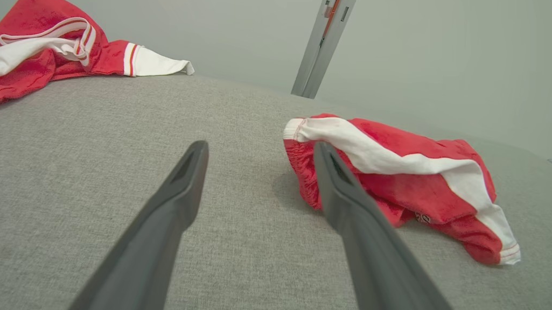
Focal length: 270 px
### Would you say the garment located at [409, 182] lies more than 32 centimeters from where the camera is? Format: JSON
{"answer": false}

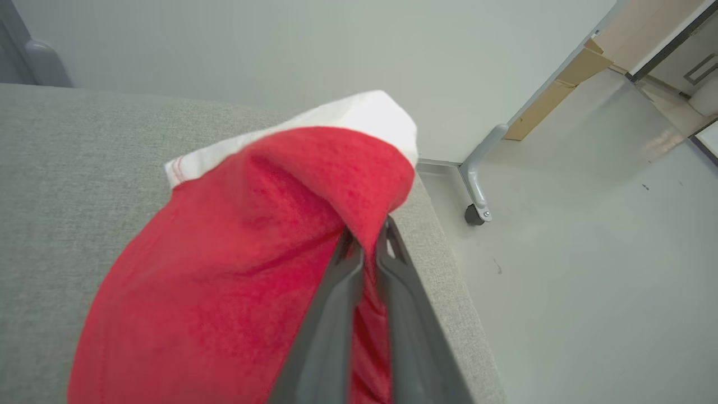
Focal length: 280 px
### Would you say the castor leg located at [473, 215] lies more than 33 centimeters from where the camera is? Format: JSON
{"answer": true}

